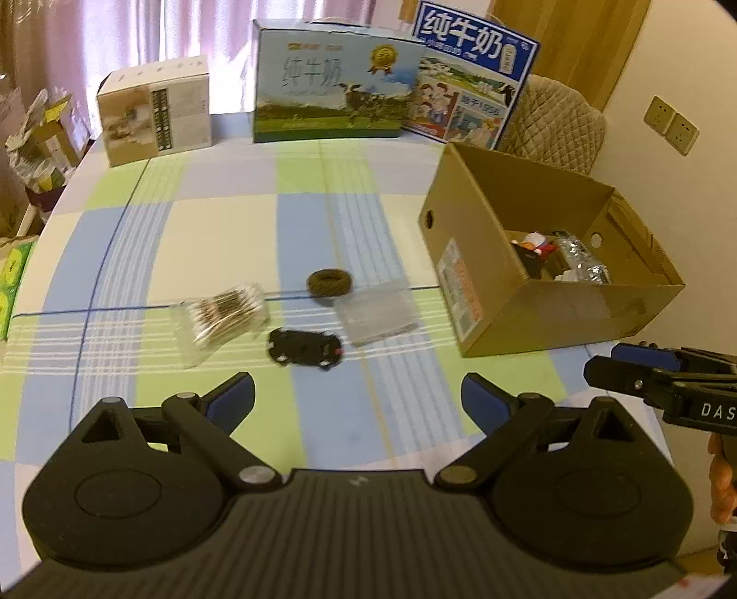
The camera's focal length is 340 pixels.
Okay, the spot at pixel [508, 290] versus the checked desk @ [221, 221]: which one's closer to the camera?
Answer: The spot at pixel [508, 290] is the nearer one.
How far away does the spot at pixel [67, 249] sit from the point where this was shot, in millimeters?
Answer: 314 mm from the camera.
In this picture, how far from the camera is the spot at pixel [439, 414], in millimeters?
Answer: Roughly 299 mm.
